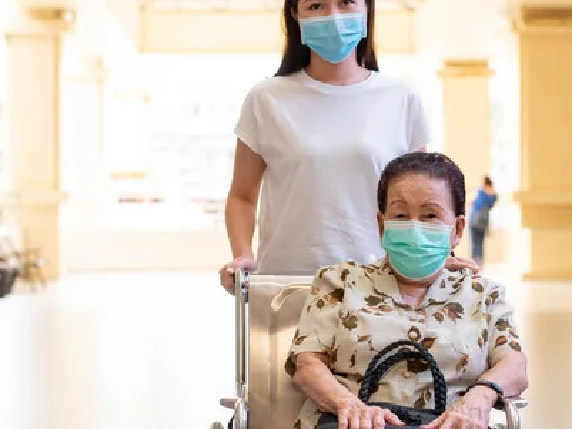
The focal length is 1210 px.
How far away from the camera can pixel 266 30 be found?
75.4 feet

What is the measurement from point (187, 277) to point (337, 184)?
16.6 meters

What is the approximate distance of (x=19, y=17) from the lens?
17319 mm

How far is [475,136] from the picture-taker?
23.8m

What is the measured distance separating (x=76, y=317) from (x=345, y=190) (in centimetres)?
951

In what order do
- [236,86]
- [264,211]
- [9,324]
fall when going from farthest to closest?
[236,86] → [9,324] → [264,211]

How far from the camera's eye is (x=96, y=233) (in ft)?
73.7

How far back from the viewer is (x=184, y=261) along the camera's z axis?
2268cm

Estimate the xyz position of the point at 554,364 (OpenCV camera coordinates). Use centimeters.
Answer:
(184, 103, 846)

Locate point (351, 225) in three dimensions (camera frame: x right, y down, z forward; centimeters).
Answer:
(16, 3, 291)

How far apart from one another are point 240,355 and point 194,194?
3206 centimetres

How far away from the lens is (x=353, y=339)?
8.41ft

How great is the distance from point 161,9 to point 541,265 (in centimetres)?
881

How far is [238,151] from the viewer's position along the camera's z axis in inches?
120

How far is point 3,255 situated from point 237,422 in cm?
1382

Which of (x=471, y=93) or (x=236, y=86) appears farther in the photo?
(x=236, y=86)

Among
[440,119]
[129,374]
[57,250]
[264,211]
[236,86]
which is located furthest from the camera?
[236,86]

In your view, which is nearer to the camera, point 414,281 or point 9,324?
point 414,281

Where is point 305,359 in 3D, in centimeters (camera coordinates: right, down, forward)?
(4, 31, 258)

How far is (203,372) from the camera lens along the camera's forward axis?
25.7 ft

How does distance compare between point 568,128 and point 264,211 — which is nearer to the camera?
point 264,211

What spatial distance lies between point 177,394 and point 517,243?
1248 cm

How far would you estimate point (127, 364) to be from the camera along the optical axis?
8.32m
